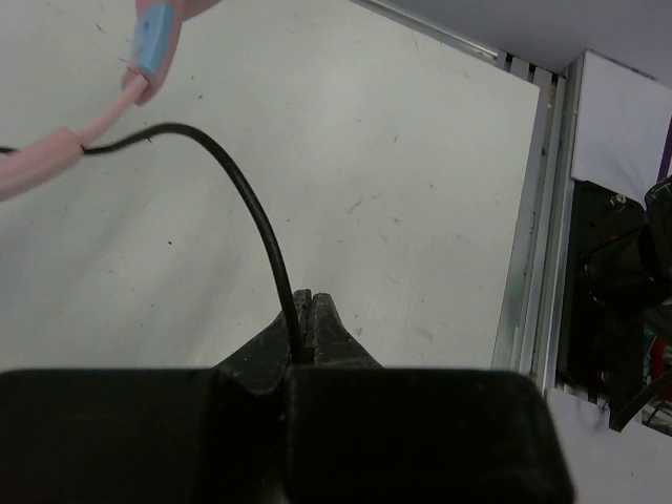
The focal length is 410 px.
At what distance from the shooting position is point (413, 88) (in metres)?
0.404

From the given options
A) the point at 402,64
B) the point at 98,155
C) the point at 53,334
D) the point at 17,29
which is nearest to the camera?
the point at 53,334

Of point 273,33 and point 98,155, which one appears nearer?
point 98,155

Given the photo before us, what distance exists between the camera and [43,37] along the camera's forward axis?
332 millimetres

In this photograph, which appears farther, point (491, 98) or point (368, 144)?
point (491, 98)

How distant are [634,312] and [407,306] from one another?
0.186m

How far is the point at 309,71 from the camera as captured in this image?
0.382m

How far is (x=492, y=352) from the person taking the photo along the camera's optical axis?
31.4 cm

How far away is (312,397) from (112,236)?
0.295 metres

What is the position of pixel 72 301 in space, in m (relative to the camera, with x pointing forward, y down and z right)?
(0.262, 0.031, -0.168)

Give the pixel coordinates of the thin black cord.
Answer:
(252, 200)

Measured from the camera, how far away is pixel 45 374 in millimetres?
33

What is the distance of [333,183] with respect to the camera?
34.0 cm

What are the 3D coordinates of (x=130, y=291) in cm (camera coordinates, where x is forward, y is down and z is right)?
(27.2, 2.5, -13.5)

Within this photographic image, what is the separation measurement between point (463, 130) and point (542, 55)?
0.191m

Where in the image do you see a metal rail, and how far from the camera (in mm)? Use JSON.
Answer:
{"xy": [530, 263], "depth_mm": 364}

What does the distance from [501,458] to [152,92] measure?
0.507 ft

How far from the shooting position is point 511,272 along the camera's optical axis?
0.351 metres

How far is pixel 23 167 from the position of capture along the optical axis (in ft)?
0.378
